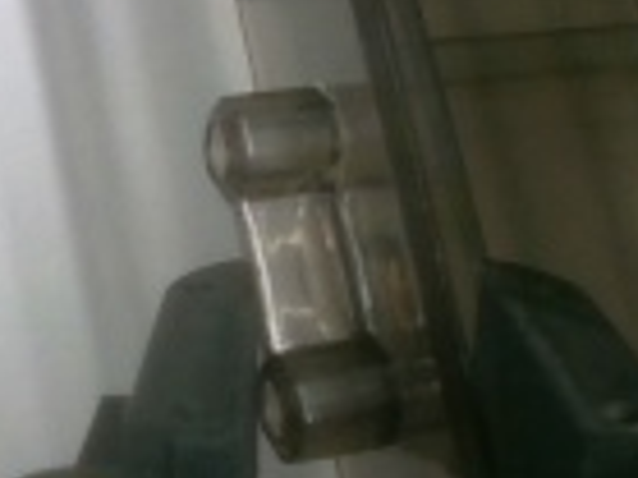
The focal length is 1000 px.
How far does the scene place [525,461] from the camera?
0.081 metres

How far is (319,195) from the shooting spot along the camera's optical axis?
0.101 meters

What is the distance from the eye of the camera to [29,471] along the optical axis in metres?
0.132

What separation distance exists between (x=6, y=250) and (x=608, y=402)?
0.092 meters

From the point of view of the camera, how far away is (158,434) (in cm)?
7.2

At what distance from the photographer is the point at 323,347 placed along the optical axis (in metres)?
0.095

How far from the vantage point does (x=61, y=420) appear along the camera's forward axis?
13.6cm

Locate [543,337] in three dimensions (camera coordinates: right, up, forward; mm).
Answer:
(19, -8, 84)

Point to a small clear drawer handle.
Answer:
(319,278)

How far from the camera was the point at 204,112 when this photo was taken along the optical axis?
155 mm

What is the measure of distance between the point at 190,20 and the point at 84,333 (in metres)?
0.052

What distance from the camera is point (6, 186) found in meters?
0.141

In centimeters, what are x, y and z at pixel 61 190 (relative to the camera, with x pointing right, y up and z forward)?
(-3.7, 0.7, 14.4)
